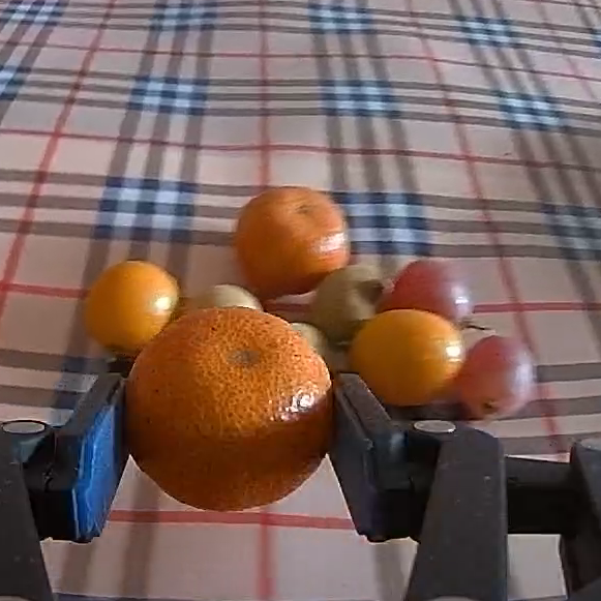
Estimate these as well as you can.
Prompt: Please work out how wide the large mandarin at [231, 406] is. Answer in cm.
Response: 3.8 cm

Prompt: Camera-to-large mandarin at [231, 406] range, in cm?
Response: 12.8 cm

